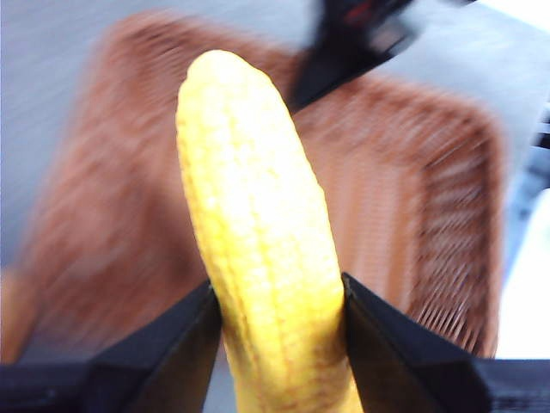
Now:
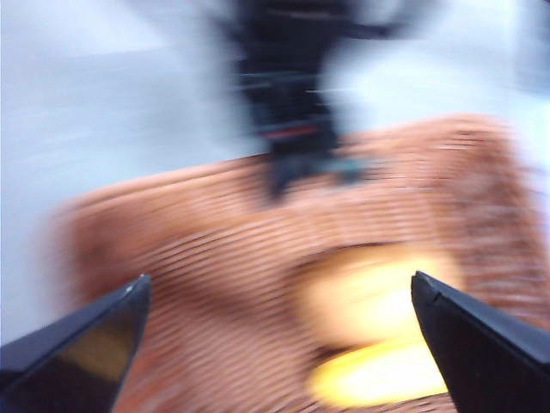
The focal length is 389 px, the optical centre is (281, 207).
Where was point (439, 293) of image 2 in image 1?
on the gripper
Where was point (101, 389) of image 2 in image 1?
on the gripper
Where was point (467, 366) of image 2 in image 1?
on the gripper
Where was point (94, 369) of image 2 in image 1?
on the gripper
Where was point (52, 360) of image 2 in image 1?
on the gripper
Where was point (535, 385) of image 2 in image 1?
on the gripper
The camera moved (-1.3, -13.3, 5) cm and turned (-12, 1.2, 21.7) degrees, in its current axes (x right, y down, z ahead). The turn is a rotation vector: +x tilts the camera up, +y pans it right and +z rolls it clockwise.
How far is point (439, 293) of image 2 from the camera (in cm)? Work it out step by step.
In image 1: it moves with the camera, so can't triangulate
Depth by eye ≈ 11.0 cm
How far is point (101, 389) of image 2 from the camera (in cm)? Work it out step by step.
In image 1: it moves with the camera, so can't triangulate
Depth by eye ≈ 9.3 cm
